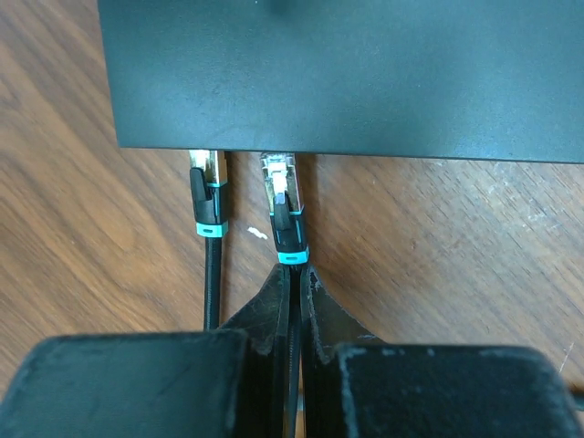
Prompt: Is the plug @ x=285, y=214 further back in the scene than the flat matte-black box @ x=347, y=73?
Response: Yes.

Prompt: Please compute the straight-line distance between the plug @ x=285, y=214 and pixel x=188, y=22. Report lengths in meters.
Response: 0.067

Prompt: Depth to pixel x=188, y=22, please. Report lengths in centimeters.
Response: 10.5

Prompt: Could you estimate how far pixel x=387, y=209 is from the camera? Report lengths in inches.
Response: 5.3

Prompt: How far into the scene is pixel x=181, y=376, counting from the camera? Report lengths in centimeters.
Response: 3.1

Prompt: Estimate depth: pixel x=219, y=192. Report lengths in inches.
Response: 5.3

